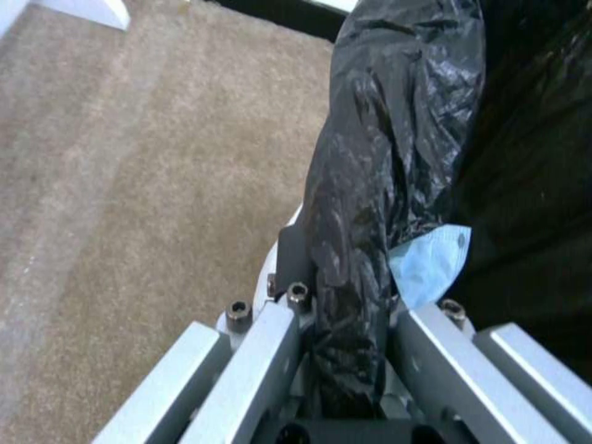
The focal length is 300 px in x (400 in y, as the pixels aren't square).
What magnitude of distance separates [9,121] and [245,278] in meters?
0.359

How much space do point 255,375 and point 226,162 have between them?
1.312ft

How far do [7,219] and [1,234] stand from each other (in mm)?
15

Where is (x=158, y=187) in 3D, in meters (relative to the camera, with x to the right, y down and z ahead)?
(-0.189, -0.036, 0.412)

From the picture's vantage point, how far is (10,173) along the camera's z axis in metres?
0.377

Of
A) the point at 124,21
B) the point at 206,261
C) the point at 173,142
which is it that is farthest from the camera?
the point at 124,21

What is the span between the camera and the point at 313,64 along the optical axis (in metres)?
0.560

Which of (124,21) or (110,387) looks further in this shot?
(124,21)

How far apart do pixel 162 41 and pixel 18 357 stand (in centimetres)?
39.6

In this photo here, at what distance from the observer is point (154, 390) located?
0.222ft

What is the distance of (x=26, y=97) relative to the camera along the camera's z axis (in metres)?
0.420

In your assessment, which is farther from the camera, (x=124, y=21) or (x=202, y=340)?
(x=124, y=21)

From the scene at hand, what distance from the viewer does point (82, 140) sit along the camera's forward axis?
0.414 meters

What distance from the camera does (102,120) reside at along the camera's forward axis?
432mm

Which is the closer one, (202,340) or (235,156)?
(202,340)

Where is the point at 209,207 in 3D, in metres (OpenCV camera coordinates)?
(-0.118, -0.016, 0.415)

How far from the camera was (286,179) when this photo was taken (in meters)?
0.455

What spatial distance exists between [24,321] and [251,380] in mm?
385

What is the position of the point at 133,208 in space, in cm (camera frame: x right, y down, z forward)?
(-21.4, -1.4, 39.4)

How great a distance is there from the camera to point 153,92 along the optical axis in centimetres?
46.8

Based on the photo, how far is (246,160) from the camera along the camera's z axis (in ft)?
1.491

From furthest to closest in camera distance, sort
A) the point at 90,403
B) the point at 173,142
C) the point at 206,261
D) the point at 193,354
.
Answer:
the point at 173,142 > the point at 206,261 > the point at 90,403 > the point at 193,354

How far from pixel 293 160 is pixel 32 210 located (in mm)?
343
